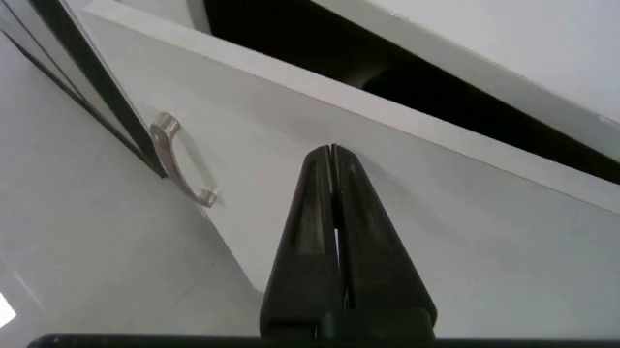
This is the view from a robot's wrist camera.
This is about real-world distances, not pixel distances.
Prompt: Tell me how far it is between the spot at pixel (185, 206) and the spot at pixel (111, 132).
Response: about 39.1 cm

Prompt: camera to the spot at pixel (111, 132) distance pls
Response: about 106.3 cm

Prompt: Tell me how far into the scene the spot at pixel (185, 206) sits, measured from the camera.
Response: about 95.7 cm

